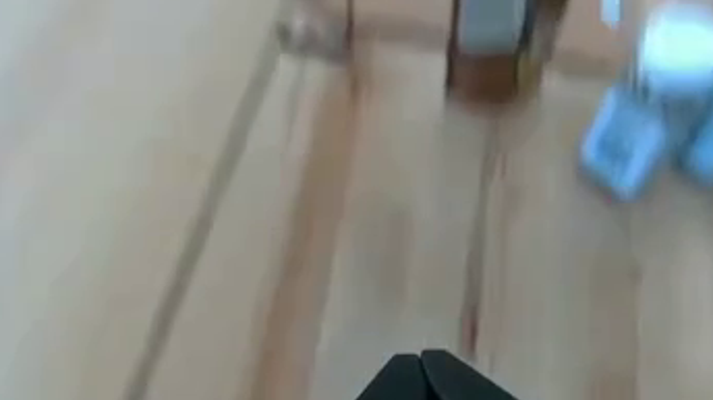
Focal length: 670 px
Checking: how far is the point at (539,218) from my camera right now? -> 413 millimeters
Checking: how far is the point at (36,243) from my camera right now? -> 393 millimeters
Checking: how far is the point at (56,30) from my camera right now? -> 490 millimeters
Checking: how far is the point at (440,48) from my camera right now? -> 490 millimeters
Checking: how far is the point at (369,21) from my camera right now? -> 502 millimeters
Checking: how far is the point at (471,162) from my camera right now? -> 436 millimeters
